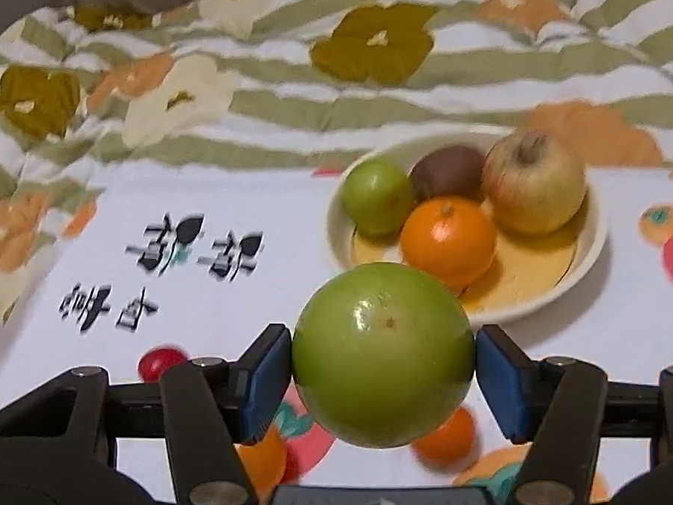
Q1. If the camera fired its flash, would the brown kiwi catch more of that light than the green apple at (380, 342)?
(A) yes
(B) no
A1. (B) no

Q2. If a spotlight crossed the photo starting at the right edge, would it light the brown kiwi before or after lighting the centre?
(A) after
(B) before
A2. (B) before

Q3. Relative to the orange at (446, 238), is steering to the right a move away from or toward it?
(A) toward
(B) away from
A3. (A) toward

Q4. Want the brown kiwi farther from the image centre? Push it from which side, left or right?
(A) left
(B) right
A4. (A) left

